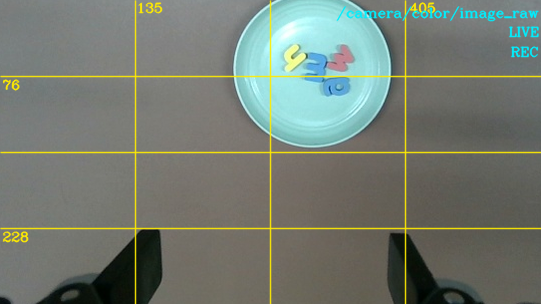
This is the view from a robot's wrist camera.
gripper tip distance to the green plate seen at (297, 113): 0.368 m
